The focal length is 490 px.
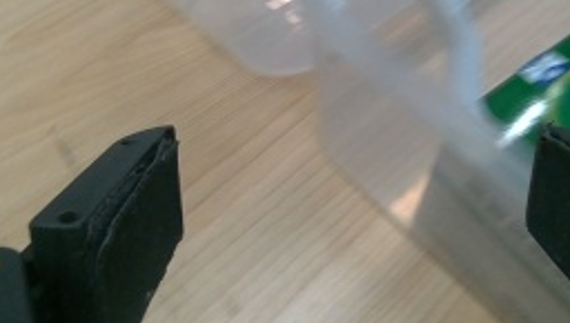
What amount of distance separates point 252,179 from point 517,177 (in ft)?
0.47

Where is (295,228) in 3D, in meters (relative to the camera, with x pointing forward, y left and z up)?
(0.228, -0.005, -0.031)

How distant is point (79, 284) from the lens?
0.222ft

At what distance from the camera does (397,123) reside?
19.4 centimetres

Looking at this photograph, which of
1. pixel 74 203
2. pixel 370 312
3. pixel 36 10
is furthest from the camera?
pixel 36 10

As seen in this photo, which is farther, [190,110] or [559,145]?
[190,110]

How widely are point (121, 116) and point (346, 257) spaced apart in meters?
0.14

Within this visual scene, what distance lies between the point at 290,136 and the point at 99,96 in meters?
0.11

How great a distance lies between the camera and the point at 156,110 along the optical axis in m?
0.27

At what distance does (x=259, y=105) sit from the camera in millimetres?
265

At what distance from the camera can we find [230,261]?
0.729 feet

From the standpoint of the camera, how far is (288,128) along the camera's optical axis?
257 mm

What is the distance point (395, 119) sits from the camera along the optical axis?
0.19 meters

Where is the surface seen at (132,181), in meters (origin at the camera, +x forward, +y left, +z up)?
(0.080, 0.025, -0.003)

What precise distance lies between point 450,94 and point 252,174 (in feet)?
0.42

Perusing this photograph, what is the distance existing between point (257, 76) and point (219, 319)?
133mm

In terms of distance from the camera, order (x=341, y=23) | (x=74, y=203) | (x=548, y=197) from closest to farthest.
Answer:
(x=74, y=203) < (x=548, y=197) < (x=341, y=23)

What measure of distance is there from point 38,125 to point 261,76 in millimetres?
125

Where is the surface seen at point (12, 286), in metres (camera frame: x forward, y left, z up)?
(0.062, 0.034, -0.015)

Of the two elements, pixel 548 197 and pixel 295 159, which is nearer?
pixel 548 197

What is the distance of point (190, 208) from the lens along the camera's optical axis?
0.779 ft

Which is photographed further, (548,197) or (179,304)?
(179,304)

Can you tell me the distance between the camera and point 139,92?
27.5cm
